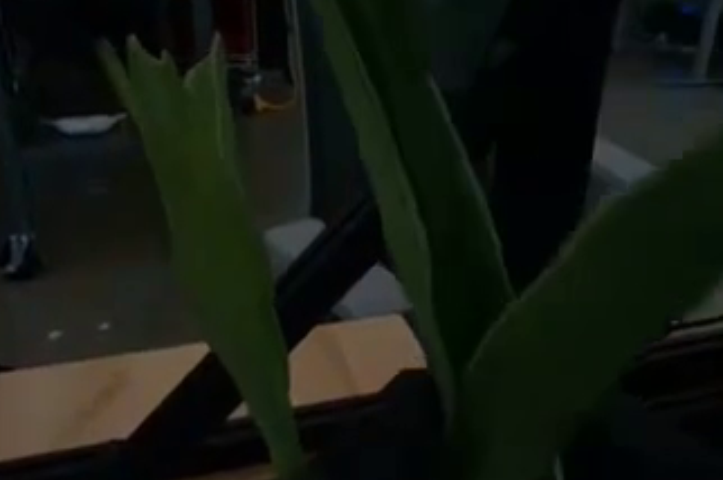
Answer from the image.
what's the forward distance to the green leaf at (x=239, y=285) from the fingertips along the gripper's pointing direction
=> about 6.4 cm
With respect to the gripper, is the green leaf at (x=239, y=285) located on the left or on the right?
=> left
